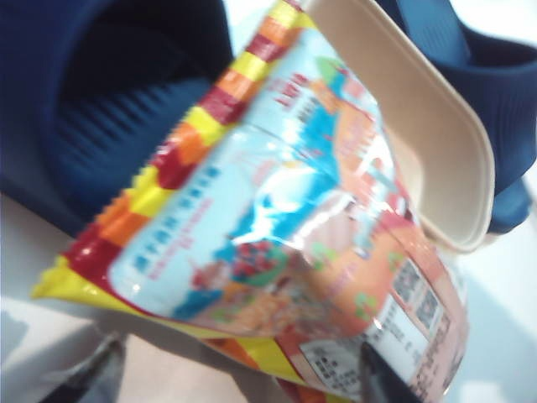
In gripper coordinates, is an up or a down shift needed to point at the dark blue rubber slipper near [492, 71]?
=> It's up.
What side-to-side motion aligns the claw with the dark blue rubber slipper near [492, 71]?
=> It comes to 16.1 cm right.
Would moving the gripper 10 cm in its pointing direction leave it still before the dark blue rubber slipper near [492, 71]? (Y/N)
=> Y
